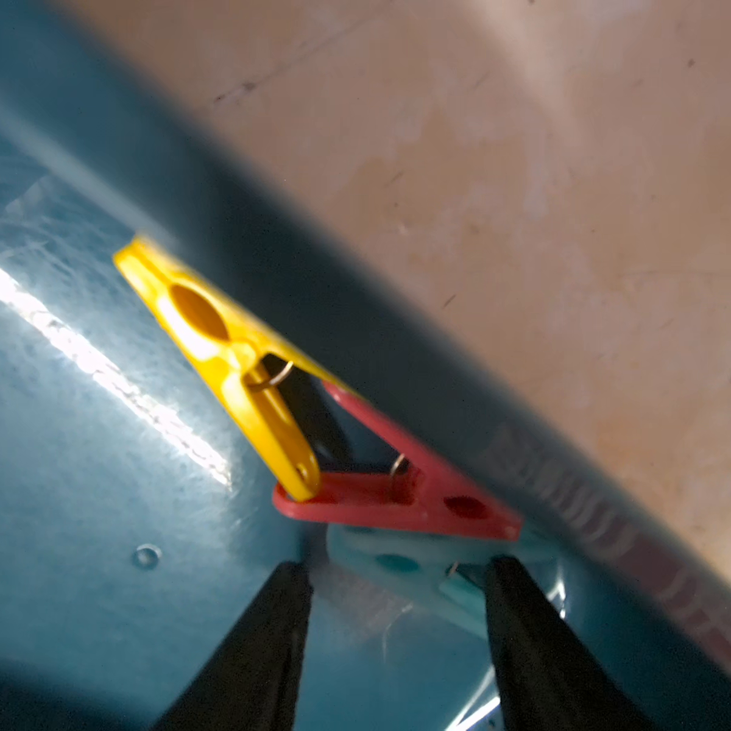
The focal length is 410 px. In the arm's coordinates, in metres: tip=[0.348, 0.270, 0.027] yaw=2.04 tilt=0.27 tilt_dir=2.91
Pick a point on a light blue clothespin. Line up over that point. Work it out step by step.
Light blue clothespin: at (393, 564)
Going straight down, the gripper lands at: (388, 575)
Gap right in the image ≈ 0.001 m
Gap up in the image ≈ 0.003 m
Image right, in the arm's axes = (cos(yaw), sin(yaw)) = (cos(2.04), sin(2.04)) = (-0.452, 0.892)
Image up, in the arm's axes = (-sin(yaw), cos(yaw)) = (-0.892, -0.452)
Move = gap right × image right + gap up × image up = 0.001 × (-0.452, 0.892) + 0.003 × (-0.892, -0.452) = (-0.003, 0.000) m
New position = tip + move = (0.348, 0.270) + (-0.003, 0.000) = (0.345, 0.270) m
Length of the move = √((-0.003)² + 0.000²) = 0.003 m
Lined up to begin with (within 0.02 m)? 0.003 < 0.02, so yes
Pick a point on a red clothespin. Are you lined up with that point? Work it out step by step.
Red clothespin: at (405, 499)
Going straight down, the gripper lands at: (388, 575)
Gap right in the image ≈ 0.003 m
Gap up in the image ≈ 0.022 m
Image right, in the arm's axes = (cos(yaw), sin(yaw)) = (cos(2.04), sin(2.04)) = (-0.452, 0.892)
Image up, in the arm's axes = (-sin(yaw), cos(yaw)) = (-0.892, -0.452)
Move = gap right × image right + gap up × image up = 0.003 × (-0.452, 0.892) + 0.022 × (-0.892, -0.452) = (-0.021, -0.007) m
New position = tip + move = (0.348, 0.270) + (-0.021, -0.007) = (0.327, 0.263) m
Length of the move = √((-0.021)² + (-0.007)²) = 0.022 m
Lined up (within 0.02 m)? 0.022 ≥ 0.02, so no
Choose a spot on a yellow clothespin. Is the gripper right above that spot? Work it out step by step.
Yellow clothespin: at (214, 342)
Going straight down, the gripper lands at: (388, 575)
Gap right in the image ≈ -0.034 m
Gap up in the image ≈ 0.057 m
Image right, in the arm's axes = (cos(yaw), sin(yaw)) = (cos(2.04), sin(2.04)) = (-0.452, 0.892)
Image up, in the arm's axes = (-sin(yaw), cos(yaw)) = (-0.892, -0.452)
Move = gap right × image right + gap up × image up = -0.034 × (-0.452, 0.892) + 0.057 × (-0.892, -0.452) = (-0.035, -0.056) m
New position = tip + move = (0.348, 0.270) + (-0.035, -0.056) = (0.313, 0.214) m
Length of the move = √((-0.035)² + (-0.056)²) = 0.066 m
Lined up (within 0.02 m)? 0.066 ≥ 0.02, so no
